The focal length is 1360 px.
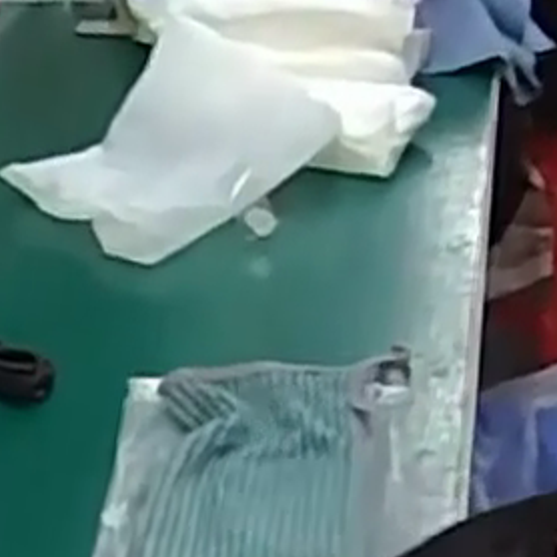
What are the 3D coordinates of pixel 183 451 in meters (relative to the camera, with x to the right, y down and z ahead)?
(-0.047, 0.086, 0.675)

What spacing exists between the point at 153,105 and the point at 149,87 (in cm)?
1.3

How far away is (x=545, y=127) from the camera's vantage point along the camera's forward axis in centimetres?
178.5

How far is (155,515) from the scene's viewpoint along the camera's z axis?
637mm

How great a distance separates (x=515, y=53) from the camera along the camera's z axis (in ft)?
3.688

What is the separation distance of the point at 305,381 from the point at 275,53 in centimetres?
39.8

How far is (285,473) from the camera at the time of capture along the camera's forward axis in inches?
26.03

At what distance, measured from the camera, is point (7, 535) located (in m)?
0.685

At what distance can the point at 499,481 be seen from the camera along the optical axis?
59.22 inches

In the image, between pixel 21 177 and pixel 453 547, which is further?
pixel 21 177

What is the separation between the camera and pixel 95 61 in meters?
1.239

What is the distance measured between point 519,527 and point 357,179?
2.176ft

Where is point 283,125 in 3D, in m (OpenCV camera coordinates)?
(0.003, -0.106, 0.945)

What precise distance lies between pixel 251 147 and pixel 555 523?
26.44 inches

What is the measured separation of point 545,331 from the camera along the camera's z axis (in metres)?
2.062

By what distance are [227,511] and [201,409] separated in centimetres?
7.2

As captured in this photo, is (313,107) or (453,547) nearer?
(453,547)

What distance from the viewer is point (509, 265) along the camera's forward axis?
6.393 ft

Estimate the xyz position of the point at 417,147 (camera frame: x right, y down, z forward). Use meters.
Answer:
(0.098, -0.093, 0.976)
